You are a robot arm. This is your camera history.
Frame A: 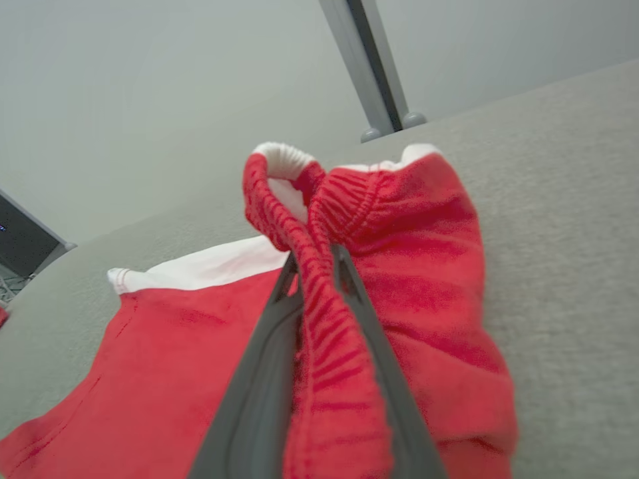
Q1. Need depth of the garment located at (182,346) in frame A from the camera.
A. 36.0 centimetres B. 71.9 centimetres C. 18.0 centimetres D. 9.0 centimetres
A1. C

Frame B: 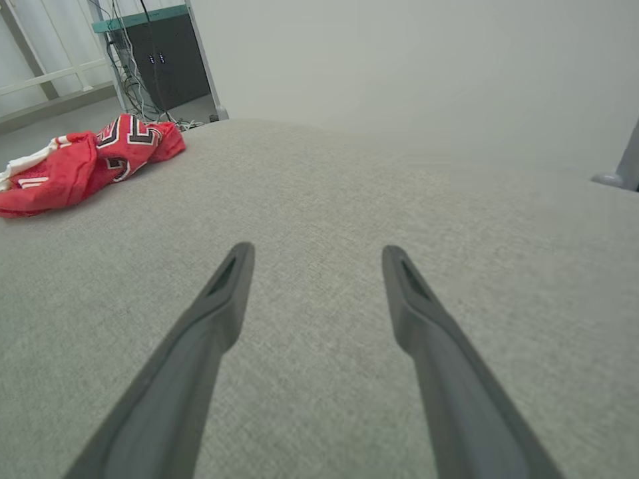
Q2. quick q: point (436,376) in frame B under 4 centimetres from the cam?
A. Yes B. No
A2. B

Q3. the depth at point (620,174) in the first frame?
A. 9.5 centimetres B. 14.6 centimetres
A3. B

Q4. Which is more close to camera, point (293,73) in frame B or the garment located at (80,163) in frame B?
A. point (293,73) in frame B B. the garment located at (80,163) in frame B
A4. B

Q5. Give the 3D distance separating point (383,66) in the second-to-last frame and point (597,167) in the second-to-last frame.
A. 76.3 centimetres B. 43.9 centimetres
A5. B

